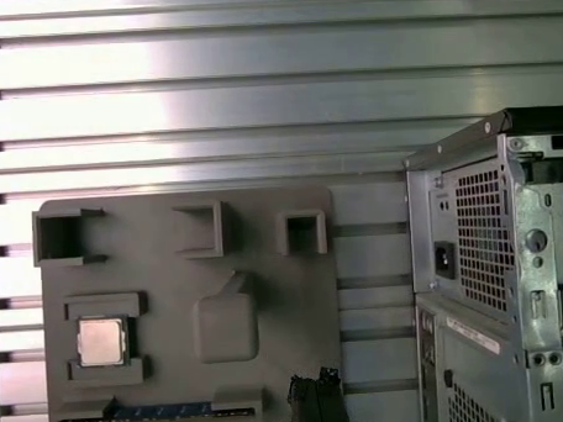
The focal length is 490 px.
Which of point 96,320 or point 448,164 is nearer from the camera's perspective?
point 448,164

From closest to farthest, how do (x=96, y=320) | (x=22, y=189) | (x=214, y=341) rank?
(x=214, y=341) < (x=96, y=320) < (x=22, y=189)

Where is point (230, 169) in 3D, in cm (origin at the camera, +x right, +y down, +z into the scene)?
(-3.9, -3.2, 37.5)

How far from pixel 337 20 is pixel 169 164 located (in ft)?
0.565

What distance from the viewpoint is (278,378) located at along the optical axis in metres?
0.365

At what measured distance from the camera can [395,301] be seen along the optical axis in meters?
0.373

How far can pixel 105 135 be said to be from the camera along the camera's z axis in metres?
0.375

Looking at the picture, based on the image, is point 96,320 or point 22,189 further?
point 22,189

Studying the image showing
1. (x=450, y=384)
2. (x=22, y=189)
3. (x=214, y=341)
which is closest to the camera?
(x=214, y=341)

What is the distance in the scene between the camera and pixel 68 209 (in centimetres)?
33.1

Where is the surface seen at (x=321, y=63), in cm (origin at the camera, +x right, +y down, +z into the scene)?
(3.1, -11.5, 37.8)

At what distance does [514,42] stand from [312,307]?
0.857 feet

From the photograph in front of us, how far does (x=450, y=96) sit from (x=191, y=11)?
21.2cm

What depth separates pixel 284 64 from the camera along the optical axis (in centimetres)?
37.7

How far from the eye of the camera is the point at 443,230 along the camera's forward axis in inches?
13.16

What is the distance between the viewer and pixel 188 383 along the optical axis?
14.29 inches

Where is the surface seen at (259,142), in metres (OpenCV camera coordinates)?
(-0.016, -0.053, 0.376)

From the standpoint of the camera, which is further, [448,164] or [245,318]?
[448,164]

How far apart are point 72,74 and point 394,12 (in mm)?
255

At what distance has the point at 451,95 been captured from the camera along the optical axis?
0.378 metres

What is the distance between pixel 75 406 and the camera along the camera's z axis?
13.71 inches

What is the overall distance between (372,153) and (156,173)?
0.167 meters

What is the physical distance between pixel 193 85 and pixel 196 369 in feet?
0.705
